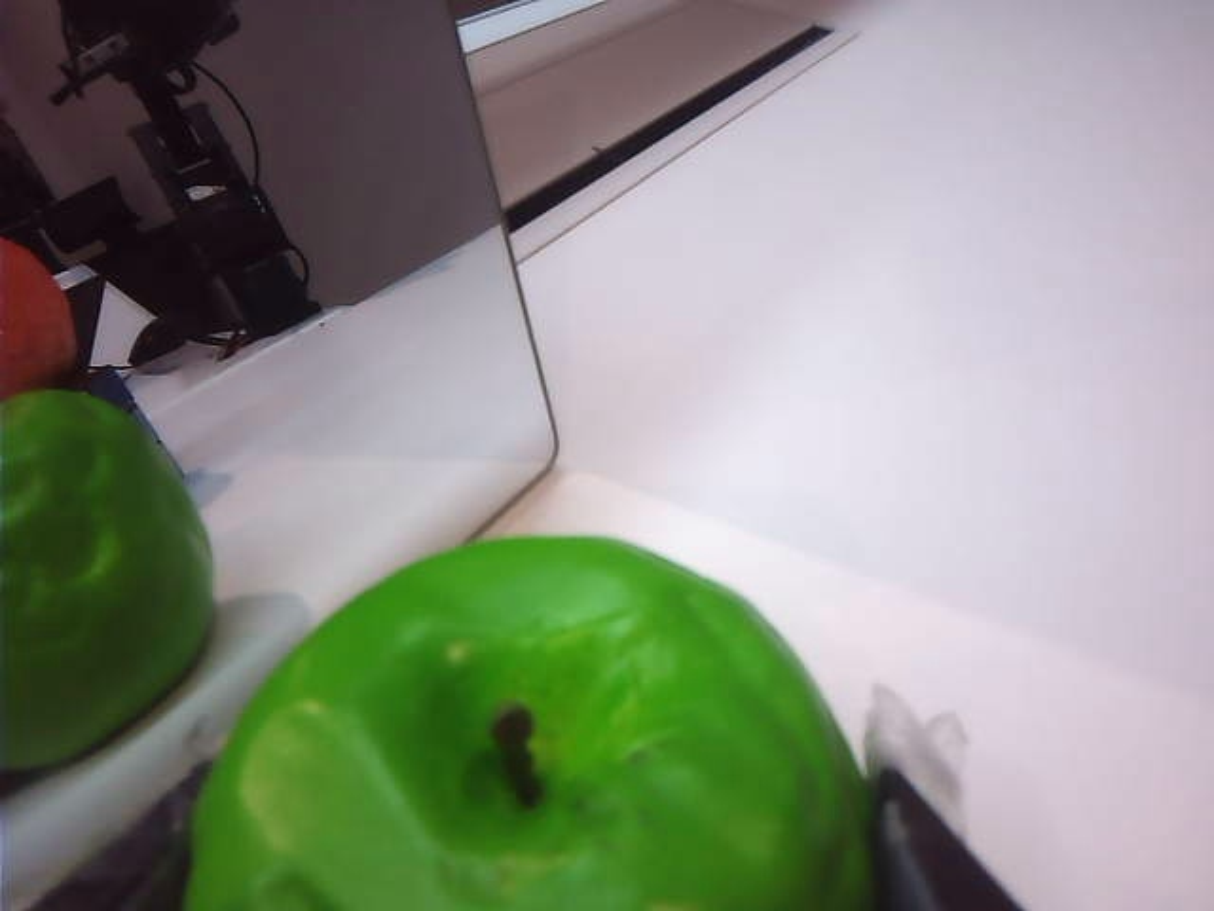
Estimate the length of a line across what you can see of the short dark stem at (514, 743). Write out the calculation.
Actual span ≈ 1.0 cm
Edge pixels: (510, 704), (522, 804)
Apparent span = sqrt((522 - 510)^2 + (804 - 704)^2) = 101 px
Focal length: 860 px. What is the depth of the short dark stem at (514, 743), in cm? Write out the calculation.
Depth = focal length * actual span / apparent span = 860 * 1.0 / 101 = 8.5 cm
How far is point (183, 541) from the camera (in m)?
0.144
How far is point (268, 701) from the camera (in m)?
0.095
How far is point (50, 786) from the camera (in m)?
0.131
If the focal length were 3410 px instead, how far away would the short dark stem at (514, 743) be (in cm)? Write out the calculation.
Depth = focal length * actual span / apparent span = 3410 * 1.0 / 101 = 33.8 cm
